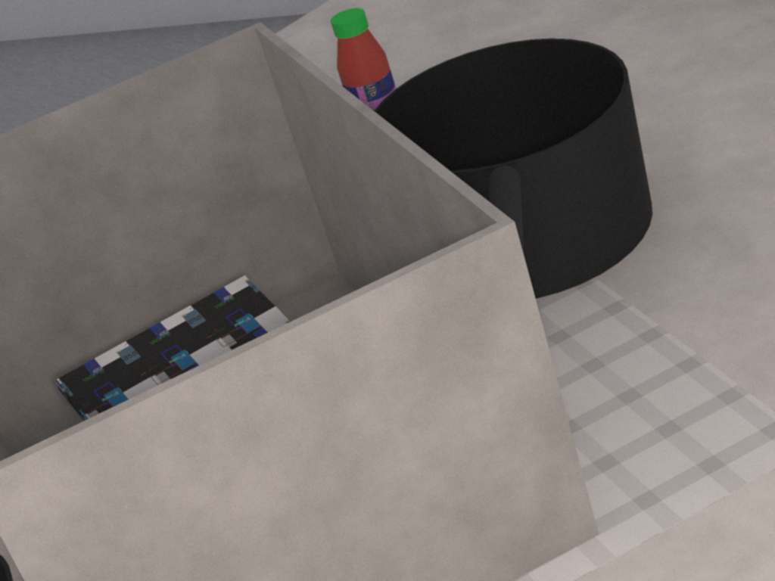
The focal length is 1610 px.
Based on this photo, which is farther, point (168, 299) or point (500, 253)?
point (168, 299)

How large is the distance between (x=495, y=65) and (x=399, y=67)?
30.5 centimetres

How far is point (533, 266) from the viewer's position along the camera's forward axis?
3.786 ft

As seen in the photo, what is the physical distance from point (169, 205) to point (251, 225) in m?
0.068

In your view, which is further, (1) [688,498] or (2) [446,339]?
(1) [688,498]

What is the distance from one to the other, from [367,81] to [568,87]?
0.599 ft

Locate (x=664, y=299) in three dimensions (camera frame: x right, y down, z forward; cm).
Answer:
(19.4, 0.6, 112.7)

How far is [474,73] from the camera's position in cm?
128.3

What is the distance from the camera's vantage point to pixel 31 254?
1157 millimetres

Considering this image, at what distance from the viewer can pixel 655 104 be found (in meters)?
1.369

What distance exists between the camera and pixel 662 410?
102.4 centimetres

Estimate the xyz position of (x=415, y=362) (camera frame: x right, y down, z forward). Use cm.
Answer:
(1.4, 3.8, 84.2)

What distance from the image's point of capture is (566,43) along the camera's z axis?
49.10 inches

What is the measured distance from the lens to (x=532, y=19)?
158.4cm

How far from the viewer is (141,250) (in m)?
1.190

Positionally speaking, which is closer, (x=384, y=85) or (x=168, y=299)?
(x=168, y=299)

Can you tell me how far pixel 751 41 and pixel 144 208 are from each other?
0.576 m
